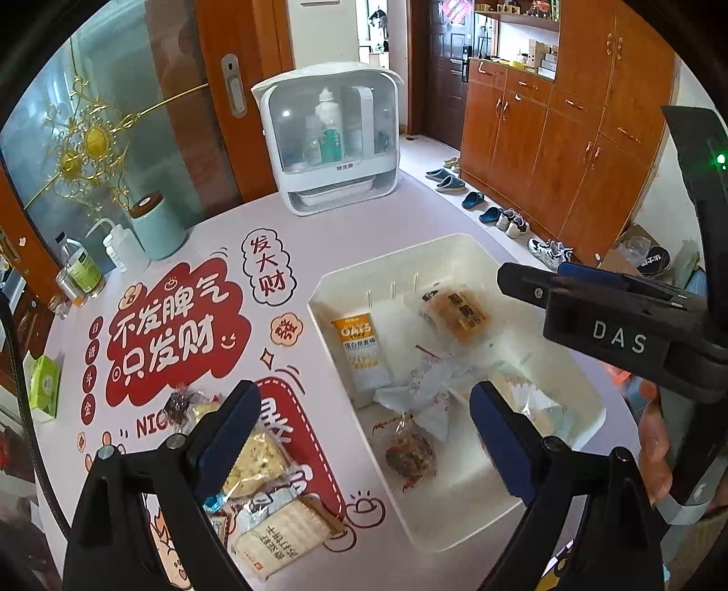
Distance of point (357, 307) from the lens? From where the picture was taken, point (357, 307) is about 0.389m away.
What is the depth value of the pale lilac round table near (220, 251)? In camera coordinates, the pale lilac round table near (220, 251) has a depth of 0.510m.
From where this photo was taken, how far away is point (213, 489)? Point (213, 489) sits 0.066m from the camera.
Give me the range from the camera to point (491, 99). Relative to the camera, point (491, 99) sits at a depth of 1.338m.
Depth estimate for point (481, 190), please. Point (481, 190) lies at roughly 1.892m from the camera.
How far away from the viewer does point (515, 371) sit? From the viewpoint of this photo, point (515, 371) is 0.326m away.
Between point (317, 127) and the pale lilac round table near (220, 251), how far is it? distance from the pale lilac round table near (220, 251) to point (317, 127) is roughly 0.310m
